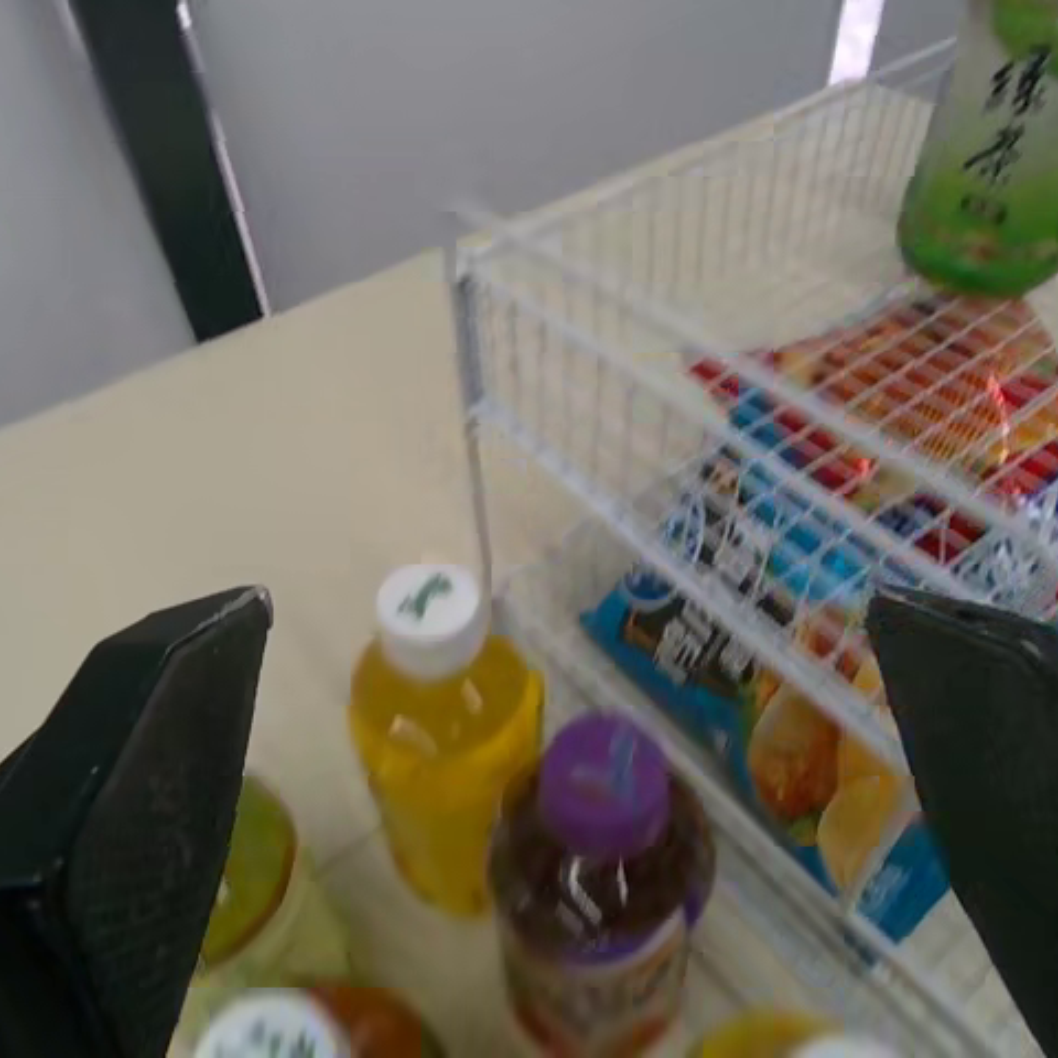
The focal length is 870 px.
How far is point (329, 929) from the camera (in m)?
0.27
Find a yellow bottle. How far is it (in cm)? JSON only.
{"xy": [444, 695], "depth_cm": 25.0}
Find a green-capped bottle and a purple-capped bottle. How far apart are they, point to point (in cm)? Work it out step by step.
Green-capped bottle: pixel (1052, 76), depth ≈ 24.8 cm
Purple-capped bottle: pixel (602, 860), depth ≈ 21.0 cm
Difference across the image ≈ 25.1 cm
Depth difference = 24.8 - 21.0 = 3.8 cm
Distance = sqrt(difference across the image^2 + depth difference^2) = sqrt(25.1^2 + 3.8^2) = 25.4 cm
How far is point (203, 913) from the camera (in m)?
0.08
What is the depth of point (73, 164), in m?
0.64
